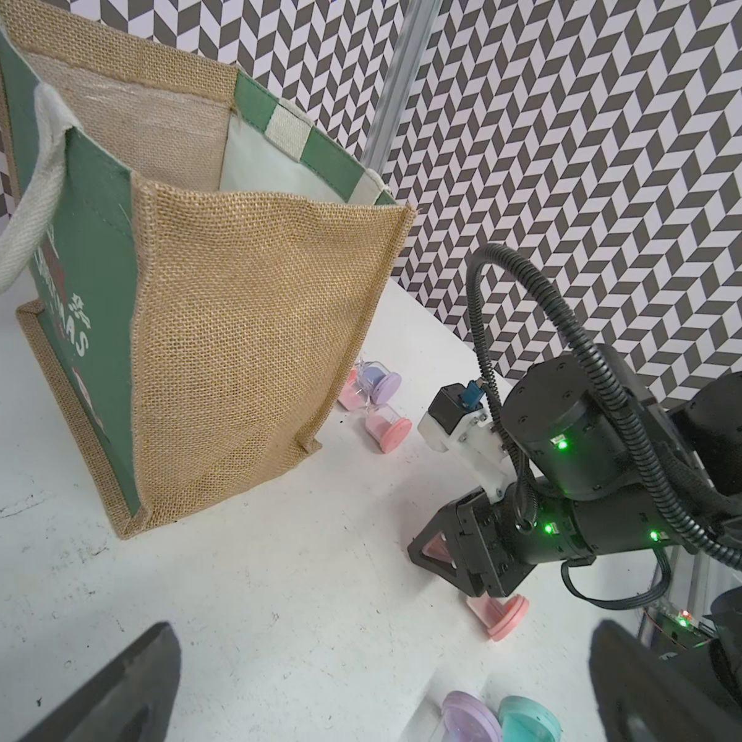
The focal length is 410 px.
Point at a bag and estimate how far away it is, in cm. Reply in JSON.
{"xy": [208, 235], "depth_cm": 18.6}
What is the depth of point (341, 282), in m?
0.272
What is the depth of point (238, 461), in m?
0.309
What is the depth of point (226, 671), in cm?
26.0
